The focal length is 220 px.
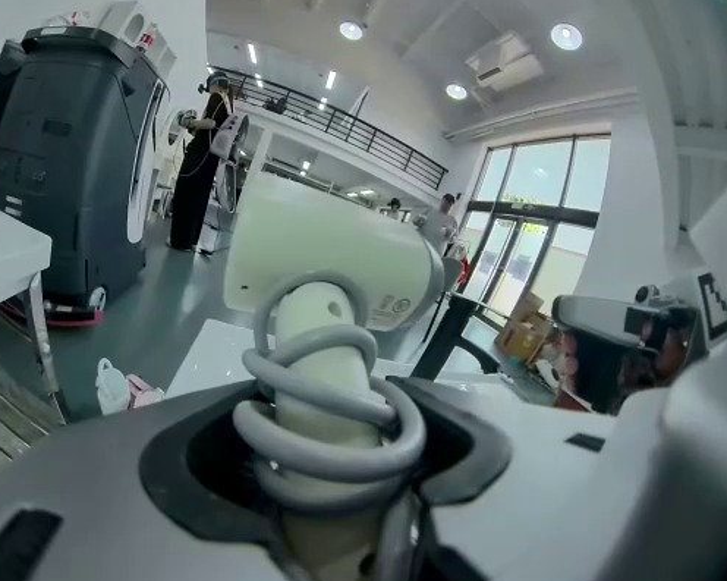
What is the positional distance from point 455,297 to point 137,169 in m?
1.192

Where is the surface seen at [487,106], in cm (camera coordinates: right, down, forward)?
(348.2, -472.4, 445.3)

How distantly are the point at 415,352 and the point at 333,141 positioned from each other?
213.77 inches

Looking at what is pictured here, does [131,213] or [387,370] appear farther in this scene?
[131,213]

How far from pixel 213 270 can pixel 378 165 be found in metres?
5.437

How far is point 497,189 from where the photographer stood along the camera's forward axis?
4.921 meters

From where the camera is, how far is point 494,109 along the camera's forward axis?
434.5 cm

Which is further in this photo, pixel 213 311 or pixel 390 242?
pixel 213 311

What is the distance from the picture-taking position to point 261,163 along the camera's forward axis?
14.950ft

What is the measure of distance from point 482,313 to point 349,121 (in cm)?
608.3

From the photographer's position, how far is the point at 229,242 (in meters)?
2.255

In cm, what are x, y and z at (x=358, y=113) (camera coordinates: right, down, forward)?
(0.7, -490.4, 508.6)

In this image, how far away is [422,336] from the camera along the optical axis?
2.190 meters

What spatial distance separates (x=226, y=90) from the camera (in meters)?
1.151

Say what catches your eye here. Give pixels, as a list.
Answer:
- grey cord (330, 457)

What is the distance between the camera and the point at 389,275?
0.114 metres

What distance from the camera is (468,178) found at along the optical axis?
18.071 feet

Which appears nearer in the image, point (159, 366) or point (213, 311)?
point (159, 366)
